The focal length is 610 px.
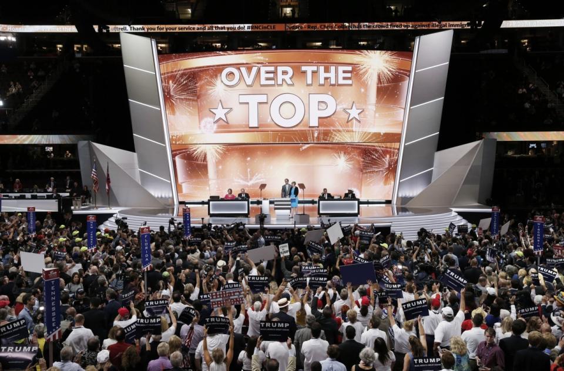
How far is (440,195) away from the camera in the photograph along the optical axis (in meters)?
29.9

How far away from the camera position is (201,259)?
556 inches

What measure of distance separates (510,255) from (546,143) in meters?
28.4

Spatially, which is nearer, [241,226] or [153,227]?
[241,226]

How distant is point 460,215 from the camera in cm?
2688

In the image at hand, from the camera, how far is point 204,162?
31.1 m

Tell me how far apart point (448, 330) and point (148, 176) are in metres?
24.0

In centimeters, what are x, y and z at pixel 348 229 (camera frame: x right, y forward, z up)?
(187, 1720, -125)

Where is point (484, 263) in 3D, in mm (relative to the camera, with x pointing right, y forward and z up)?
(4415, 13250, -1706)

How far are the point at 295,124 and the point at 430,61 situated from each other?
716 cm

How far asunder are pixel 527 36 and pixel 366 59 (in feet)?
63.9

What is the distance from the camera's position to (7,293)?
1153 centimetres

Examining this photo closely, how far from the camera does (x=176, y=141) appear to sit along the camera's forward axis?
98.7ft

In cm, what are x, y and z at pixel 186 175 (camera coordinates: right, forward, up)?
(-488, 3112, 53)

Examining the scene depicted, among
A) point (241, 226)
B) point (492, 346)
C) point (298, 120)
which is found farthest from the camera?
point (298, 120)

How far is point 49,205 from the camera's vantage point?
28.2m

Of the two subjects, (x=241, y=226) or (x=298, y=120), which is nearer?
(x=241, y=226)

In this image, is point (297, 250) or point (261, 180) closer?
point (297, 250)

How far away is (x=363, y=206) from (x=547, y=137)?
1101 centimetres

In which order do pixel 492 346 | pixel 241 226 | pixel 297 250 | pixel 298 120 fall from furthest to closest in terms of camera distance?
pixel 298 120, pixel 241 226, pixel 297 250, pixel 492 346

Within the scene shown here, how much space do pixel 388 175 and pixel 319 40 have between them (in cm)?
1438

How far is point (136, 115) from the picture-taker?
3017 cm

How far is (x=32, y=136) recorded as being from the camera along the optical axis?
116 ft
